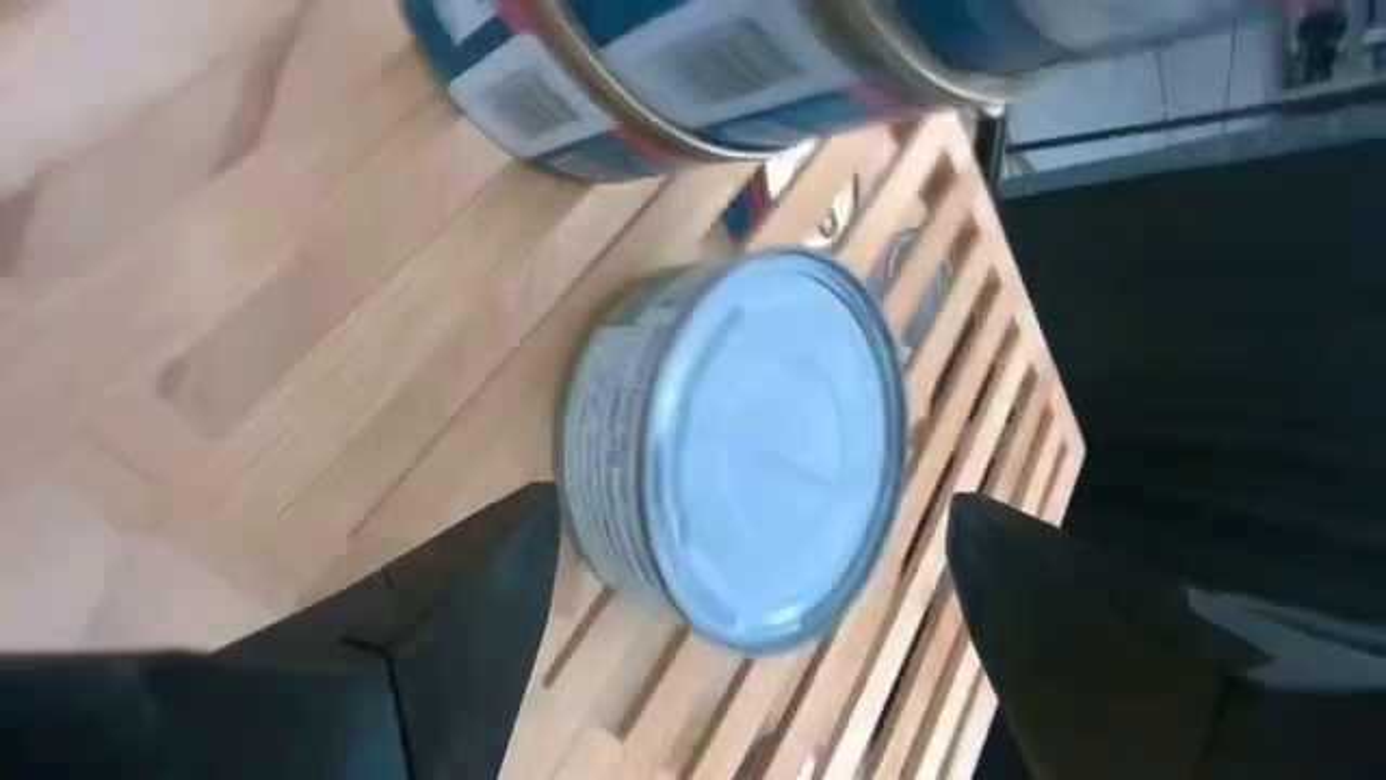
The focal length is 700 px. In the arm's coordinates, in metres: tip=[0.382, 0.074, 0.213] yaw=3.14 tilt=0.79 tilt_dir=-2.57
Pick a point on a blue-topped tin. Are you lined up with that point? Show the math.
Blue-topped tin: at (746, 443)
Where the gripper would land if lowered straight down: (669, 496)
Gap right in the picture ≈ 0.020 m
Gap up in the picture ≈ 0.009 m
Picture right, in the arm's axes = (cos(yaw), sin(yaw)) = (cos(3.14), sin(3.14)) = (-1.000, 0.002)
Picture up, in the arm's axes = (-sin(yaw), cos(yaw)) = (-0.002, -1.000)
Move = gap right * picture right + gap up * picture up = 0.020 * (-1.000, 0.002) + 0.009 * (-0.002, -1.000) = (-0.020, -0.009) m
Target = tip + move = (0.382, 0.074) + (-0.020, -0.009) = (0.362, 0.065) m
Distance to move = sqrt((-0.020)^2 + (-0.009)^2) = 0.022 m
Lined up (within 0.02 m)? 0.022 >= 0.02, so no
